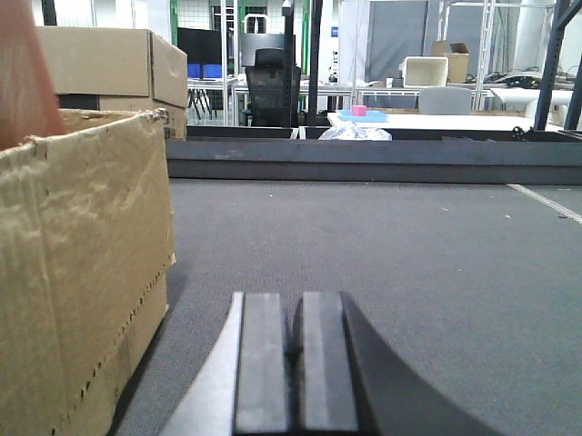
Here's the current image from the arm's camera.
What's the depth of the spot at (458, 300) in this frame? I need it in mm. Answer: 475 millimetres
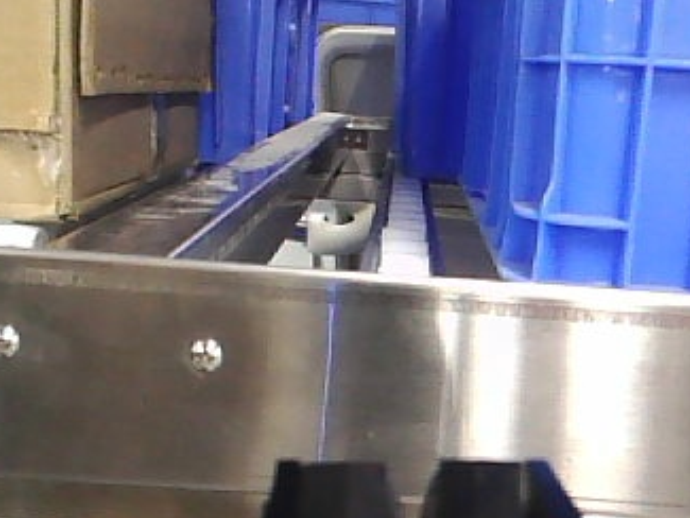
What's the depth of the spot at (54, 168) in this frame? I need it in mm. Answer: 450 millimetres
